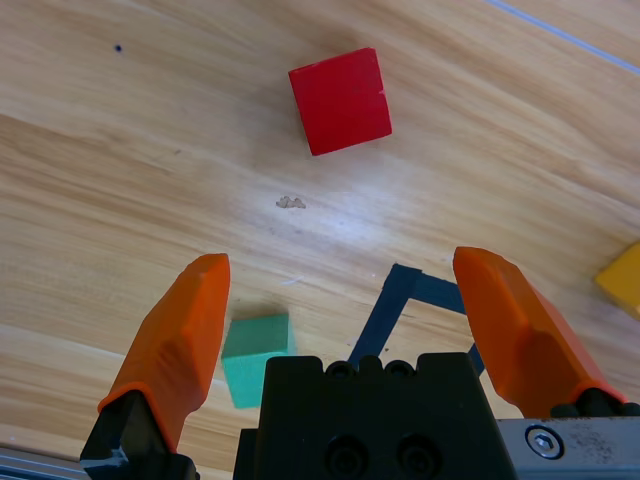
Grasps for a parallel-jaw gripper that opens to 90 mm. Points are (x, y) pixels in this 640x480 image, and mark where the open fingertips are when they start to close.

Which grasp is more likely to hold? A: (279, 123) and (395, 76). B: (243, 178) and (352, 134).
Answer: A

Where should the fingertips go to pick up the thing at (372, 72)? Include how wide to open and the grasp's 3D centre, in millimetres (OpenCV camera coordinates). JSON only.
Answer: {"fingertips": [[279, 117], [394, 83]], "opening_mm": 63, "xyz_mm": [9, -75, 207]}

